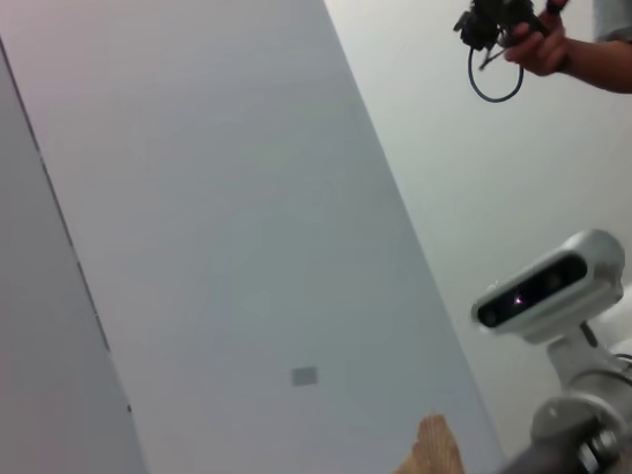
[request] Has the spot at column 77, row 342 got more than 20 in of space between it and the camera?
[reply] yes
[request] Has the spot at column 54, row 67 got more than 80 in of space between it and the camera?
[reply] no
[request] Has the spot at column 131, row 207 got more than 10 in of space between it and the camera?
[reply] yes
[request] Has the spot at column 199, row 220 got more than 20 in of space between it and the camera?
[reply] yes
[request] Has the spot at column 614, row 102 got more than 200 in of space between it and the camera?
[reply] no
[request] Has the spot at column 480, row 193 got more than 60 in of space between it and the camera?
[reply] yes
